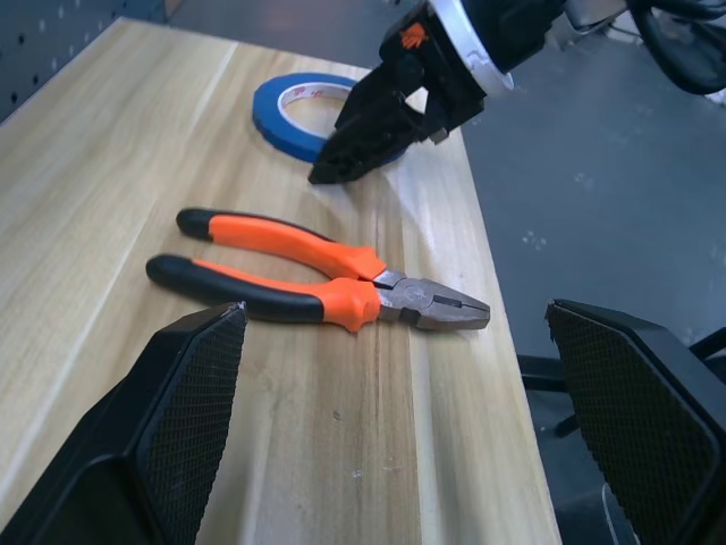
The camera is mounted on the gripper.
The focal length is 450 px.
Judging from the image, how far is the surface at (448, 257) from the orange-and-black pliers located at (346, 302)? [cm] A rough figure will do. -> around 8 centimeters
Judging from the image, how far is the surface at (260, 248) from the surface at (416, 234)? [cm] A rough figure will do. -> around 9 centimeters
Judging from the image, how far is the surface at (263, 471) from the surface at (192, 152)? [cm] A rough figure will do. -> around 20 centimeters
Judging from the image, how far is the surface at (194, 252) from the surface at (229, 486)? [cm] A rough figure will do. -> around 11 centimeters
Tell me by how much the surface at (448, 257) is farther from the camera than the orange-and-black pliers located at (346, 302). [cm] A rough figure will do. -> around 6 centimeters
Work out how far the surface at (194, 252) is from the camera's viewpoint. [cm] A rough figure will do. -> around 22 centimeters
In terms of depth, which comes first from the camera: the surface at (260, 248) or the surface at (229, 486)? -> the surface at (229, 486)
